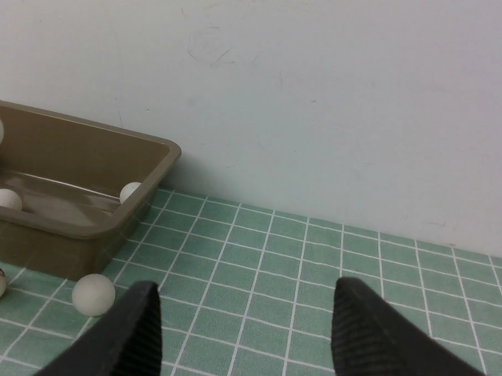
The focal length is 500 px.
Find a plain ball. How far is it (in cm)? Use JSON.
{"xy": [92, 291], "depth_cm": 47.4}
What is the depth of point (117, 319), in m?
0.10
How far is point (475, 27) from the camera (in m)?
0.53
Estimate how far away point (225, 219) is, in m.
0.67
